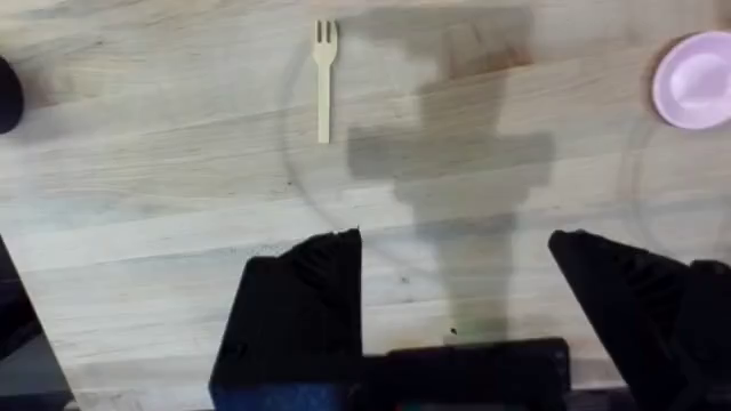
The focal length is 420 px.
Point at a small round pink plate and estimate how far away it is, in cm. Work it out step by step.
Location: (691, 83)
Endpoints: (691, 37), (691, 129)
Apparent size = 129 - 37 = 92 px
True size: about 7.7 cm
Distance = focal length * true size / apparent size = 420 * 7.7 / 92 = 35.2 cm
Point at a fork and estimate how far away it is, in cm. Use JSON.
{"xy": [326, 27], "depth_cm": 38.7}
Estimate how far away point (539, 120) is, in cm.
38.9
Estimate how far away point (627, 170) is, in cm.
39.2
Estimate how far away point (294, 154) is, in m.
0.429
